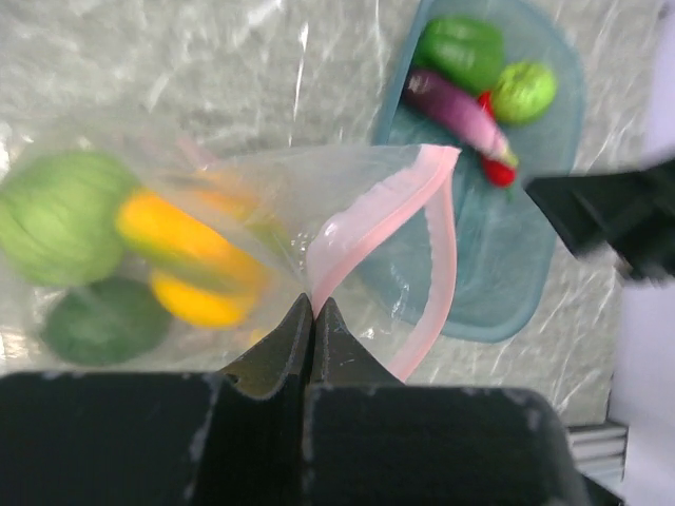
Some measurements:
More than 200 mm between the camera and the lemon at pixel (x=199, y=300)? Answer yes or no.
yes

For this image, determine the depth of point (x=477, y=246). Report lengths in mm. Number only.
526

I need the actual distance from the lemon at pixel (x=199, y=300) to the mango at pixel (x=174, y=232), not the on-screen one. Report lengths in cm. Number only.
5.5

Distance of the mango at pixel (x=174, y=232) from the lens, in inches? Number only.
11.6

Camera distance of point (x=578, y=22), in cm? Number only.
59.3

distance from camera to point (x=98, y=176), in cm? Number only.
29.1

